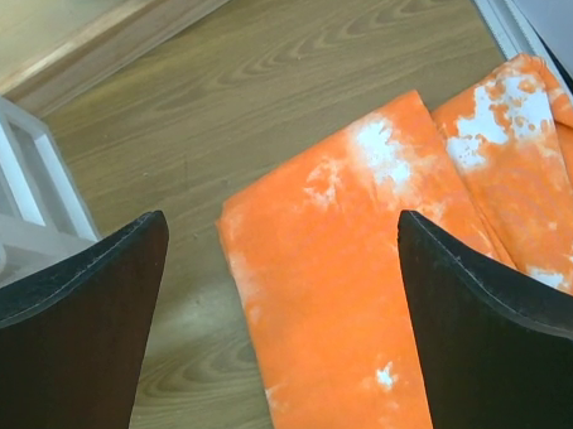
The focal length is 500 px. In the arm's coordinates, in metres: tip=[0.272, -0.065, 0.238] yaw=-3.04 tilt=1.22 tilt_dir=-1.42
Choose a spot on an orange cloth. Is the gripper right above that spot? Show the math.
Orange cloth: pixel (502, 167)
Going straight down, the gripper lands at: (327, 285)
Error right in the picture ≈ 0.120 m
Error up in the picture ≈ 0.074 m
Picture right, in the arm's axes = (cos(yaw), sin(yaw)) = (cos(-3.04), sin(-3.04)) = (-0.995, -0.101)
Picture up, in the arm's axes = (-sin(yaw), cos(yaw)) = (0.101, -0.995)
Move = error right * picture right + error up * picture up = 0.120 * (-0.995, -0.101) + 0.074 * (0.101, -0.995) = (-0.112, -0.086) m
Target = tip + move = (0.272, -0.065) + (-0.112, -0.086) = (0.160, -0.151) m
Distance to move = sqrt((-0.112)^2 + (-0.086)^2) = 0.141 m
Lined up (within 0.02 m)? 0.141 >= 0.02, so no
